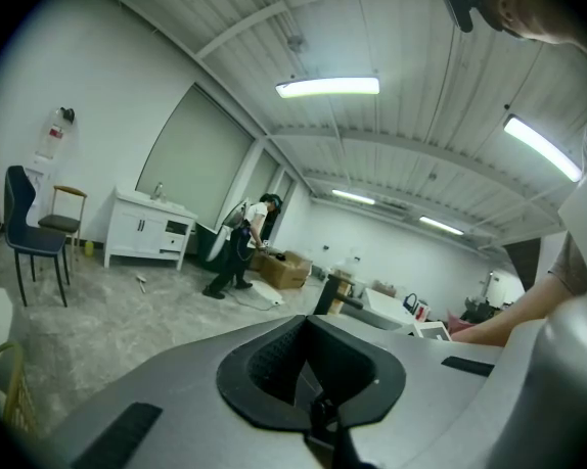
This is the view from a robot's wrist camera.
- lens-to-point x=209, y=302 distance (feet): 5
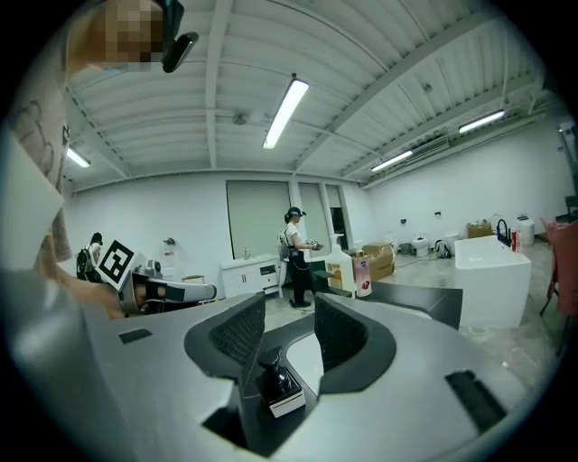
- lens-to-point x=178, y=220 distance (feet): 7
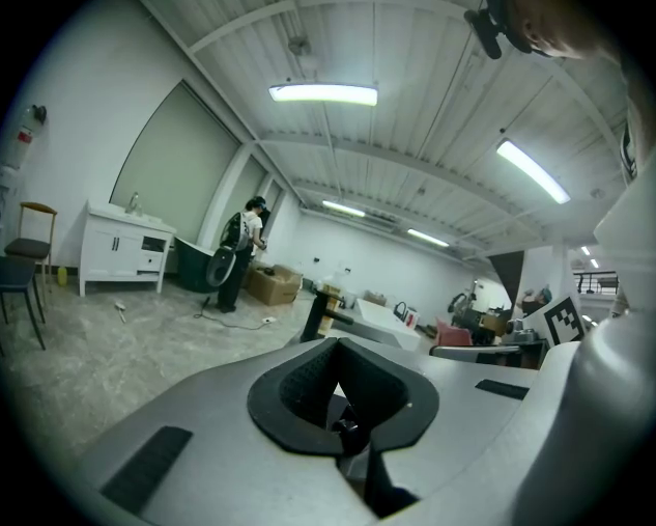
- lens-to-point x=244, y=187 distance (feet): 10
